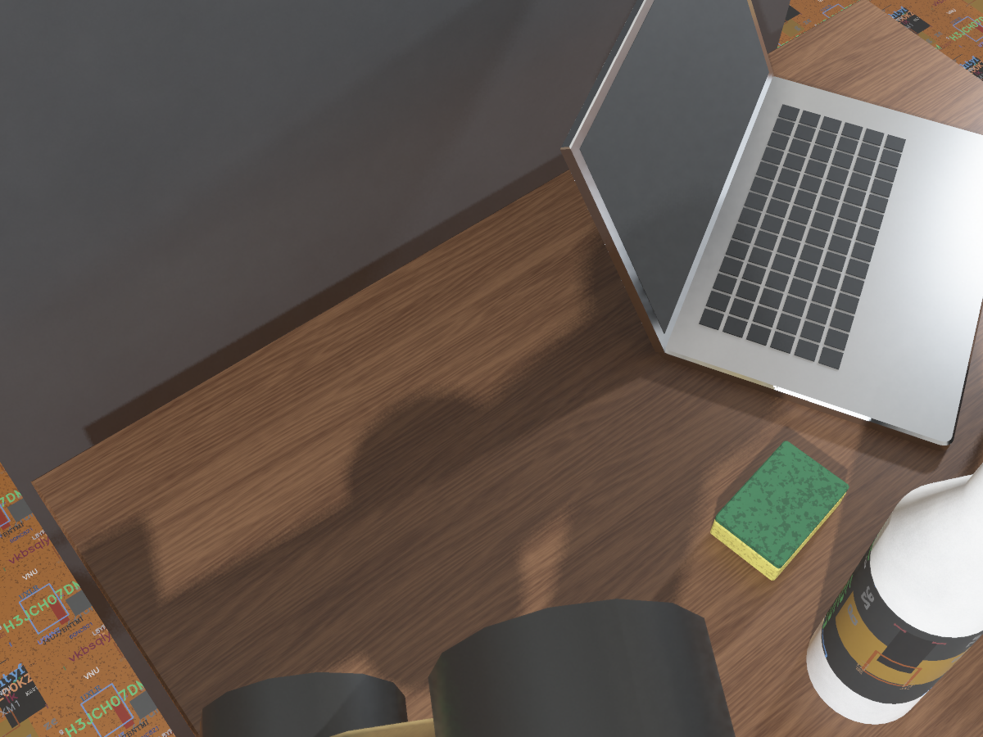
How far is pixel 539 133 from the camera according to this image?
1145 mm

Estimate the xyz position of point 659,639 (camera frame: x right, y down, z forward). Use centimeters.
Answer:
(4.8, 7.7, 34.2)

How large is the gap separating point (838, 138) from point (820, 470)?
0.348 meters

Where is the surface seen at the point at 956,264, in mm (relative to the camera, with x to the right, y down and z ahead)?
(377, -85, 979)

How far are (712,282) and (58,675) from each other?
45.82 inches

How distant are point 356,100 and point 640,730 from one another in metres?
0.711

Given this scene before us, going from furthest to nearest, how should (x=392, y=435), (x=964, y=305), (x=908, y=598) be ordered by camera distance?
(x=964, y=305), (x=392, y=435), (x=908, y=598)

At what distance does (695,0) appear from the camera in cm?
94.8

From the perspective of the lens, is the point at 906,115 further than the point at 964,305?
Yes

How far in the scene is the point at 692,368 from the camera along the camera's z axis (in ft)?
3.043

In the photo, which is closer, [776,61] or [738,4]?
[738,4]

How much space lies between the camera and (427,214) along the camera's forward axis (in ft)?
3.668

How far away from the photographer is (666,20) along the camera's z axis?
2.968 ft

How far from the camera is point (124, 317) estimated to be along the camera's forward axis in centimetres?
94.6

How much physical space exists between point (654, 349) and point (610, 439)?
0.084 metres

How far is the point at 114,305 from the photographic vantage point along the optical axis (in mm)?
929

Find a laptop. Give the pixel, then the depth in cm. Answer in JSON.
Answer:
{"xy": [784, 223], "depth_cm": 100.0}

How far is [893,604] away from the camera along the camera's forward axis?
25.90 inches
